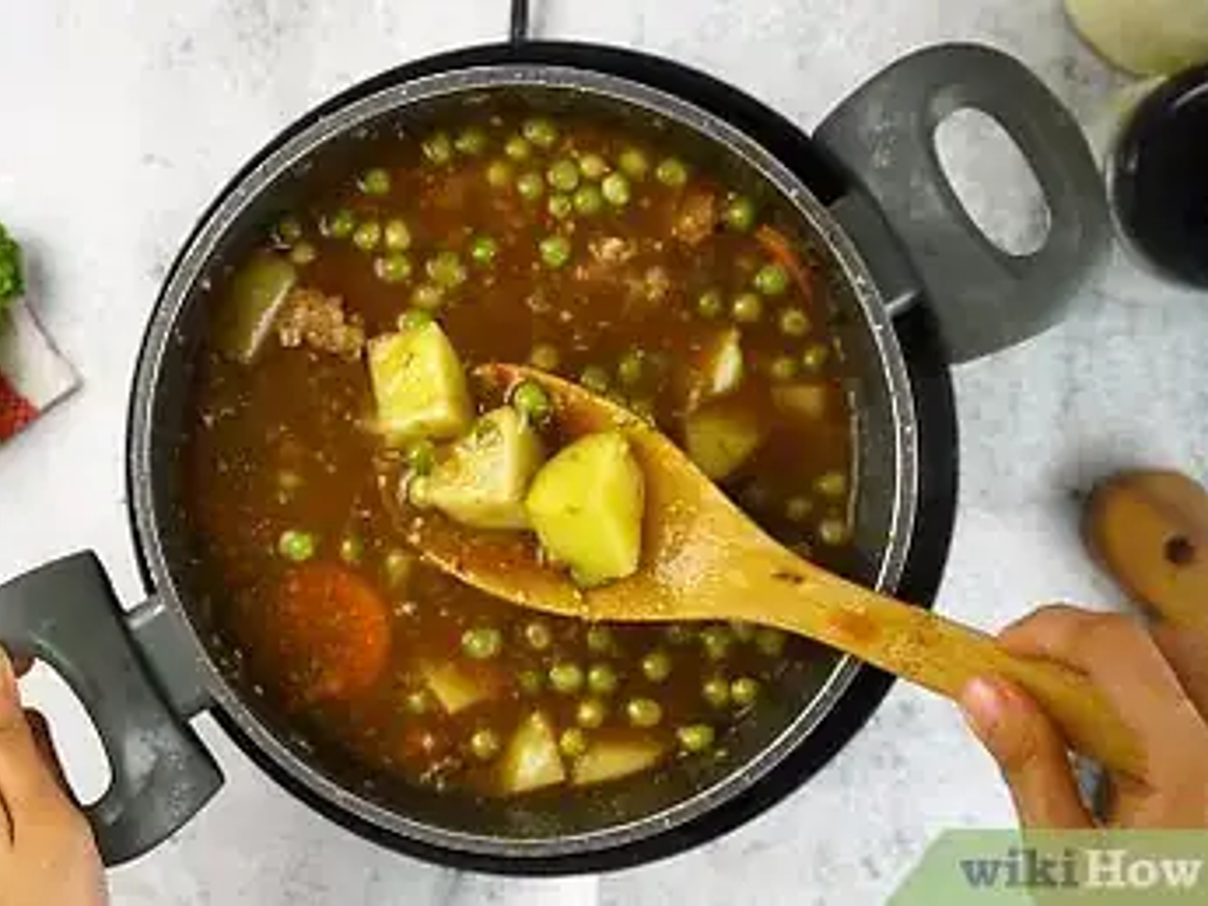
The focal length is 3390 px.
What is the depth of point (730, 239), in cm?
102.9
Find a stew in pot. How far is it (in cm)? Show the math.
Pixel: (495, 459)
Opposite edges: (376, 760), (635, 138)
Size in pixels = sqrt((635 - 376)^2 + (760 - 138)^2) = 674 px
Real size: about 20.4 cm
Depth = focal length * real size / size in pixels = 3390 * 20.4 / 674 = 102.6 cm
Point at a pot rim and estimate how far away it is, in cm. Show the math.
Pixel: (607, 92)
Opposite edges: (446, 71), (628, 841)
Size in pixels = sqrt((628 - 446)^2 + (841 - 71)^2) = 791 px
Real size: about 23.6 cm
Depth = focal length * real size / size in pixels = 3390 * 23.6 / 791 = 101.1 cm
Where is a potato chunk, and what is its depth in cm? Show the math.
Pixel: (589, 508)
Opposite edges: (589, 435), (593, 582)
Size in pixels = sqrt((593 - 589)^2 + (582 - 435)^2) = 147 px
Real size: about 4.2 cm
Depth = focal length * real size / size in pixels = 3390 * 4.2 / 147 = 96.9 cm
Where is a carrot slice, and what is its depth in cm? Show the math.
Pixel: (330, 631)
Opposite edges: (316, 561), (344, 697)
Size in pixels = sqrt((344 - 316)^2 + (697 - 561)^2) = 139 px
Real size: about 4.2 cm
Depth = focal length * real size / size in pixels = 3390 * 4.2 / 139 = 102.4 cm
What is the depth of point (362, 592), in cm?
102.0
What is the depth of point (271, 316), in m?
1.02
